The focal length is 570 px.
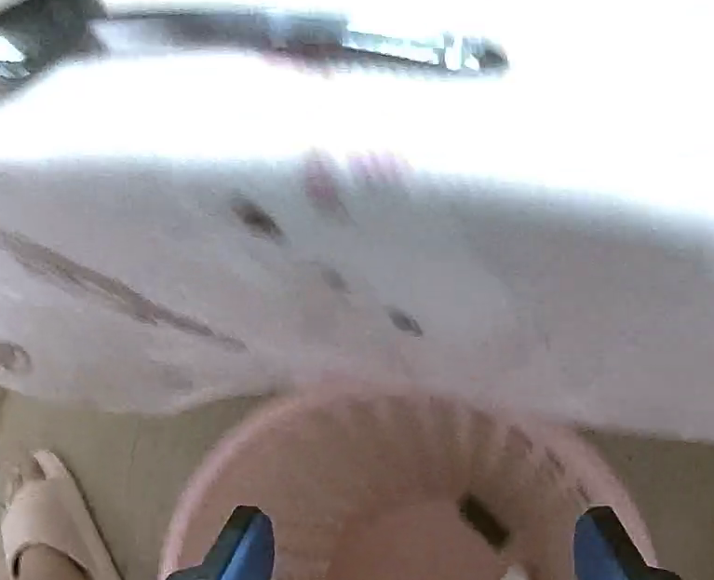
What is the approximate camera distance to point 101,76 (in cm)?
8.8

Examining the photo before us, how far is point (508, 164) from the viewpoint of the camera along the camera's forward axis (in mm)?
62

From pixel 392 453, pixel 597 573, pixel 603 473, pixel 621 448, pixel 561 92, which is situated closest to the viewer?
pixel 561 92

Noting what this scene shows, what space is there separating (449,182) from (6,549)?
1.898ft

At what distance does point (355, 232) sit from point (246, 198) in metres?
0.016

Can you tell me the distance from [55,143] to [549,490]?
296mm

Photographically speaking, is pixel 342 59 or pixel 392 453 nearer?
pixel 342 59

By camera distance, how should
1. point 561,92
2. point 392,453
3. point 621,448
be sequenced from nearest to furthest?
point 561,92 → point 392,453 → point 621,448

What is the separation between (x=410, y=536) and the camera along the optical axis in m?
0.423

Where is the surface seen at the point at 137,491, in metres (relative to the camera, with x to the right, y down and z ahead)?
(-0.219, 0.187, 0.504)

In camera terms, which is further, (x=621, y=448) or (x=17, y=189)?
(x=621, y=448)

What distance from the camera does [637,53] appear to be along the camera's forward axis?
0.066m

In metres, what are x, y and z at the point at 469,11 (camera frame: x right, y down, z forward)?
(0.015, -0.041, 0.075)

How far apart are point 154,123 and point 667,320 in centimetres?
7.9

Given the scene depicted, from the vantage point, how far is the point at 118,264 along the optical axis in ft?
0.392

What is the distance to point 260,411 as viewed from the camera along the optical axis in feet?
0.917

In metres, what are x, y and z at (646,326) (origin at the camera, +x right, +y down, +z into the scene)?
(0.042, 0.004, 0.076)

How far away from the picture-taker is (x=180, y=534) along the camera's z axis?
0.261 m

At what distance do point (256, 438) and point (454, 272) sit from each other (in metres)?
0.222

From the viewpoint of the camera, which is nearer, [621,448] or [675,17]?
[675,17]

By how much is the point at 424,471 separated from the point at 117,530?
0.318 m

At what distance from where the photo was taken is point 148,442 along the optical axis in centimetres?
52.2

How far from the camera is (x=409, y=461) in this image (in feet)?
1.258
